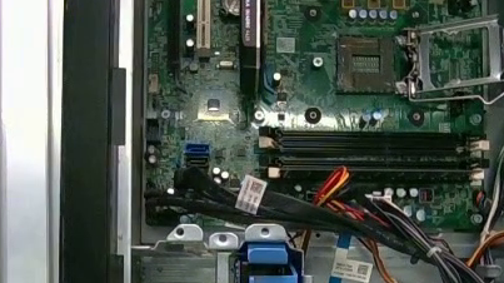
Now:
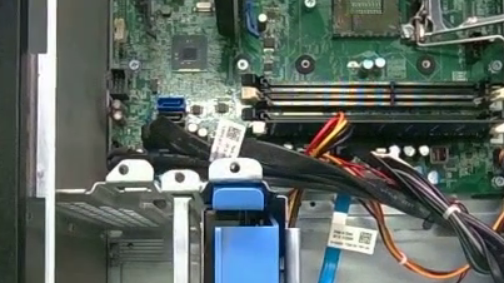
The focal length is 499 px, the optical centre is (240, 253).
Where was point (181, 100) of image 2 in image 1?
[207, 147]
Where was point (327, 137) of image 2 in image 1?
[332, 188]
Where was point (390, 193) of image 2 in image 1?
[384, 234]
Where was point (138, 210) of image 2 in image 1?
[179, 251]
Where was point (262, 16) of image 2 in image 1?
[276, 75]
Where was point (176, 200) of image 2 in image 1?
[220, 255]
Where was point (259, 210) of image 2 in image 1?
[284, 264]
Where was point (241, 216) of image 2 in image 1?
[269, 266]
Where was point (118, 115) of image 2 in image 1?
[152, 159]
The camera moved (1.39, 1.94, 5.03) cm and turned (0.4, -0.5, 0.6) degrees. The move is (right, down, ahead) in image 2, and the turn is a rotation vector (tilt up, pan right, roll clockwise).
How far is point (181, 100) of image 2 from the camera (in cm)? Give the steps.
Match in image 1: (207, 147)
Lens distortion: small
Without the rotation = (207, 147) rotated by (-0.4, 0.5, -0.6) degrees = (210, 151)
Parallax in y = 151 - 100 = 51 px
Pixels from centre = 151 - 253 = -102 px
Depth = (focal length · move down - pixels from centre · move ahead) / parallax = (499 · 1.94 - (-102) · 5.03) / 51 = (968.06 - (-513.06)) / 51 = 1481.12 / 51 = 29.0 cm
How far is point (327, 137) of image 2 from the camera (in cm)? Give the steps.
Match in image 1: (332, 188)
Lens distortion: small
Without the rotation = (332, 188) rotated by (-0.4, 0.5, -0.6) degrees = (336, 190)
Parallax in y = 190 - 137 = 53 px
Pixels from centre = 190 - 253 = -63 px
Depth = (focal length · move down - pixels from centre · move ahead) / parallax = (499 · 1.94 - (-63) · 5.03) / 53 = (968.06 - (-316.89)) / 53 = 1284.95 / 53 = 24.2 cm
